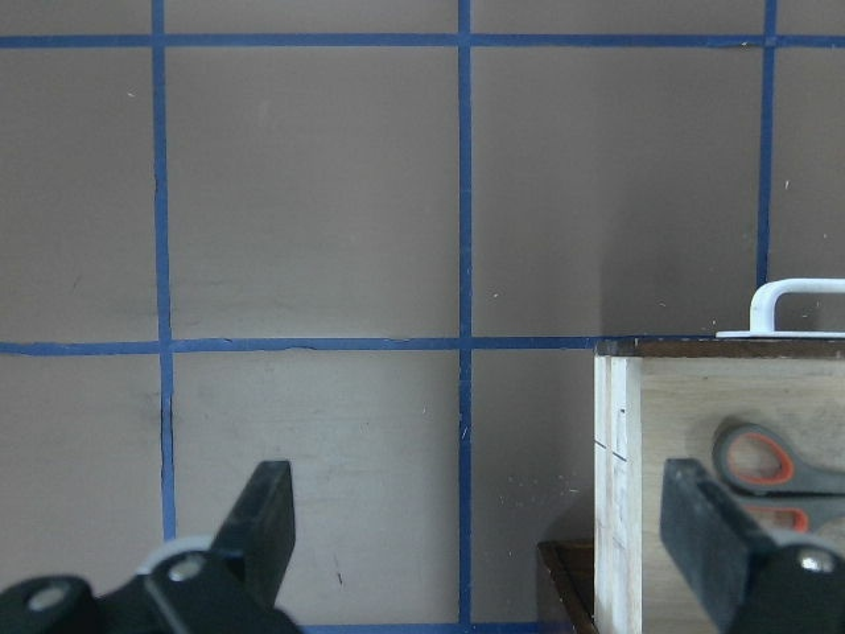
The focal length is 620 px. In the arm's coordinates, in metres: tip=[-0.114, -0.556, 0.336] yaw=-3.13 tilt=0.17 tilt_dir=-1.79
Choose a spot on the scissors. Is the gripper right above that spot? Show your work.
Scissors: pixel (787, 492)
Going straight down, the gripper lands at: (440, 348)
Offset right in the image ~ 0.209 m
Offset up in the image ~ -0.079 m
Image right, in the arm's axes = (cos(yaw), sin(yaw)) = (cos(-3.13), sin(-3.13)) = (-1.000, -0.012)
Image up, in the arm's axes = (-sin(yaw), cos(yaw)) = (0.012, -1.000)
Move = offset right * image right + offset up * image up = 0.209 * (-1.000, -0.012) + (-0.079) * (0.012, -1.000) = (-0.210, 0.076) m
Goal = tip + move = (-0.114, -0.556) + (-0.210, 0.076) = (-0.324, -0.480) m
Length of the move = sqrt((-0.210)**2 + 0.076**2) = 0.223 m
Lined up (within 0.02 m)? 0.223 >= 0.02, so no
